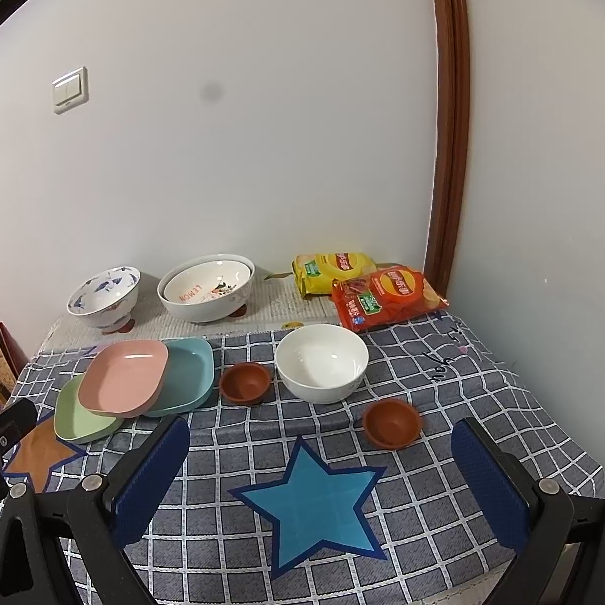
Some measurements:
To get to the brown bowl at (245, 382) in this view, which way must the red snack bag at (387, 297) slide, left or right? left
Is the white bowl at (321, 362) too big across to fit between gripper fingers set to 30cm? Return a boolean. false
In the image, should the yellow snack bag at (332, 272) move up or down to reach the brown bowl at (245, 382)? down
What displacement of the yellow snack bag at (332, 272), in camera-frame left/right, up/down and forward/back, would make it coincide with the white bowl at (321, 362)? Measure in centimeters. left: 2.3cm; down: 15.8cm; back: 15.7cm
